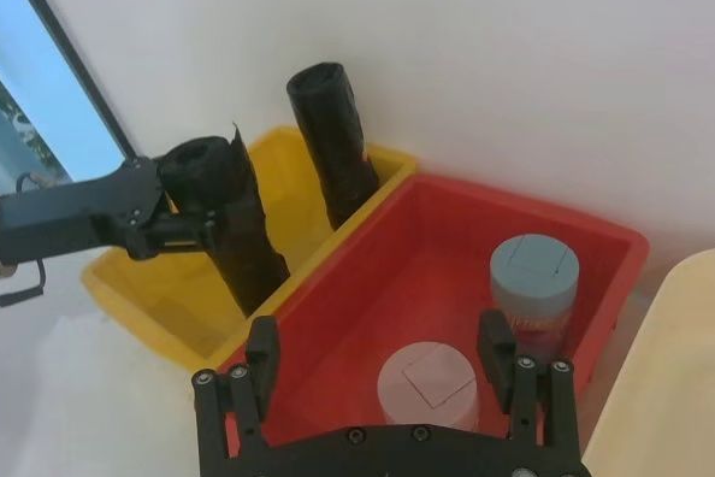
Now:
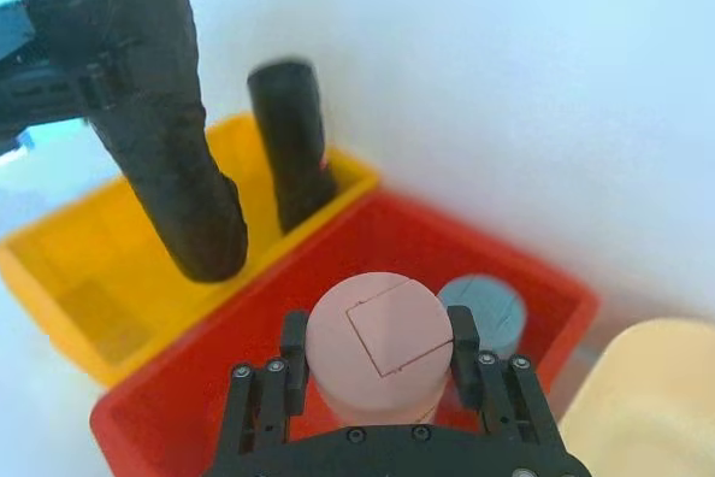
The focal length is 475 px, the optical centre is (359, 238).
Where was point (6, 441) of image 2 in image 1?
[119, 445]
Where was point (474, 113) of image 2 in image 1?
[501, 83]
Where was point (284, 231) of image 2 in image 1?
[334, 227]
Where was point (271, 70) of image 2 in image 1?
[306, 78]
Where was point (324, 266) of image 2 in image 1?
[379, 251]
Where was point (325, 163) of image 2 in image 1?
[366, 156]
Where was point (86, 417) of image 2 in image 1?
[183, 416]
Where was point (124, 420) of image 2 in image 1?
hidden
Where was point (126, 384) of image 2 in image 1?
hidden
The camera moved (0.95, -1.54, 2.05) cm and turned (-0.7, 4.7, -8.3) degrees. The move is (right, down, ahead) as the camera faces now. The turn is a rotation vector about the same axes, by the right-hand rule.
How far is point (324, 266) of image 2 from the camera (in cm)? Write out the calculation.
In image 1: (379, 251)
Lens distortion: small
Without the rotation = (379, 251) rotated by (0.7, -4.7, 8.3) degrees = (338, 245)
Parallax in y = 245 − 266 = -21 px
Pixels from centre = 245 − 238 = 7 px
Depth = (focal length × move down − pixels from centre × move ahead) ÷ parallax = (475 × (-1.54) − 7 × 2.05) ÷ (-21) = (-731.5 − 14.35) ÷ (-21) = -745.85 ÷ (-21) = 35.5 cm
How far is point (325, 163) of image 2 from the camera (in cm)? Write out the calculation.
In image 1: (366, 156)
Lens distortion: small
Without the rotation = (366, 156) rotated by (0.7, -4.7, 8.3) degrees = (339, 149)
Parallax in x = 339 − 325 = 14 px
Pixels from centre = 339 − 359 = -20 px
Depth = (focal length × move right − pixels from centre × move ahead) ÷ parallax = (475 × 0.95 − (-20) × 2.05) ÷ 14 = (451.25 − (-41)) ÷ 14 = 492.25 ÷ 14 = 35.2 cm
